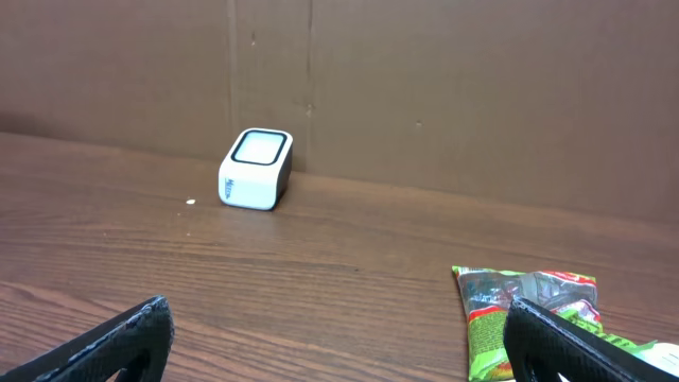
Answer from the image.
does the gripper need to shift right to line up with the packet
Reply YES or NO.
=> YES
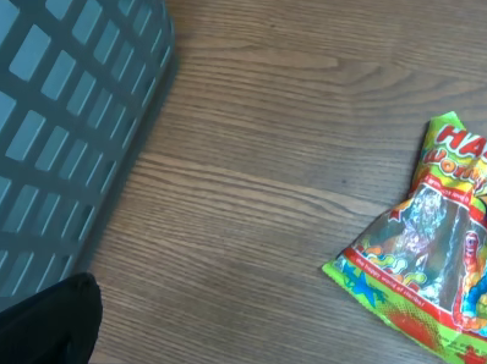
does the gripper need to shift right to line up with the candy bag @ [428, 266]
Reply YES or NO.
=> YES
